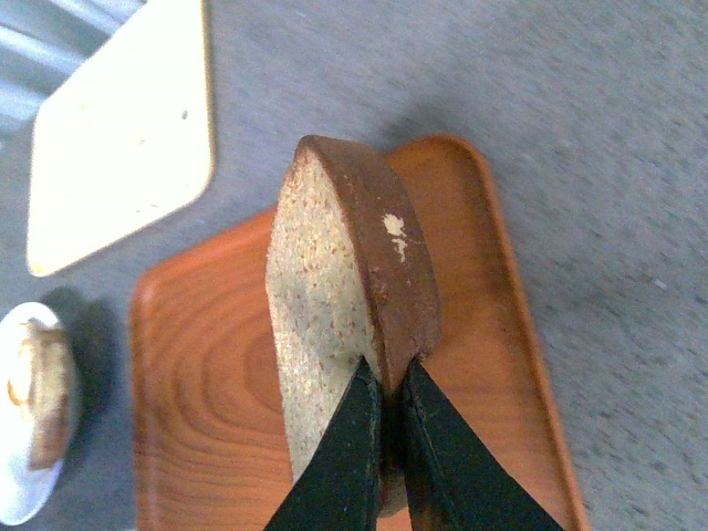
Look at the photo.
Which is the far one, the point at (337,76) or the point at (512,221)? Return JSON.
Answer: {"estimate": "point at (337,76)"}
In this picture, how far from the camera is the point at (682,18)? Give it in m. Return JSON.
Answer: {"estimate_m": 0.19}
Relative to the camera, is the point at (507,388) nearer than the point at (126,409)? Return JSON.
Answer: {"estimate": true}
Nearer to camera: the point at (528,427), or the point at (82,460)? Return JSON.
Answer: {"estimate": "point at (528,427)"}
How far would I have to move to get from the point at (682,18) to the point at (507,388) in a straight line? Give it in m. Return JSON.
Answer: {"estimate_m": 0.18}
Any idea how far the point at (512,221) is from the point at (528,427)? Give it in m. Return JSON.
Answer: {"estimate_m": 0.10}
